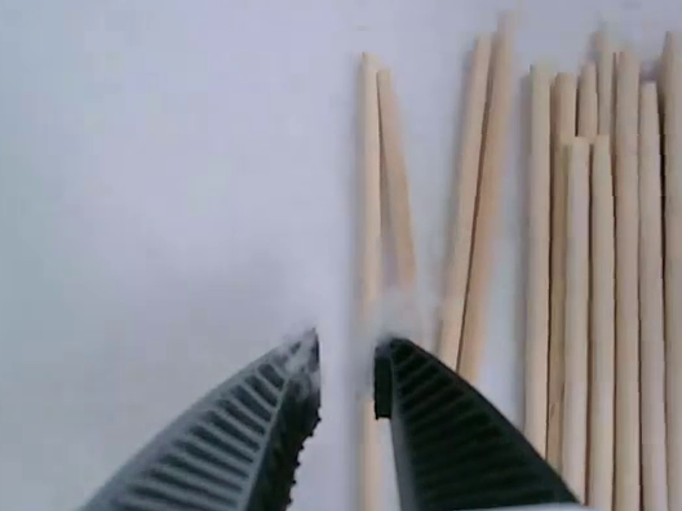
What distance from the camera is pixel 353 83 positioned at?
0.549 ft

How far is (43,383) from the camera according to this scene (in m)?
0.178

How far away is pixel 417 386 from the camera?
0.114m

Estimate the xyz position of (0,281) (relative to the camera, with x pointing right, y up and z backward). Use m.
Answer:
(-0.102, -0.008, -0.177)

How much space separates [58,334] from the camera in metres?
0.177

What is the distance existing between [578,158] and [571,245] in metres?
0.024

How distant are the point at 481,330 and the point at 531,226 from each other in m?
0.032

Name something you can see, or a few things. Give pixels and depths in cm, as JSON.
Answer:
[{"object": "chopsticks", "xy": [611, 252], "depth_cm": 15.9}]

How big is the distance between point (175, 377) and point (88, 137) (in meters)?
0.075

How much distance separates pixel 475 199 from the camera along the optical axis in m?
0.166

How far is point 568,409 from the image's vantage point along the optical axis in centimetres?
15.7

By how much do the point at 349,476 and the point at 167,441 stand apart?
0.282 feet

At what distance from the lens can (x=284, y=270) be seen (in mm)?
171

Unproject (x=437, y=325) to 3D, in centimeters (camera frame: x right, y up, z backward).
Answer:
(2.7, -2.0, -16.8)

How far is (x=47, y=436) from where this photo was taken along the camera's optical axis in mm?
179
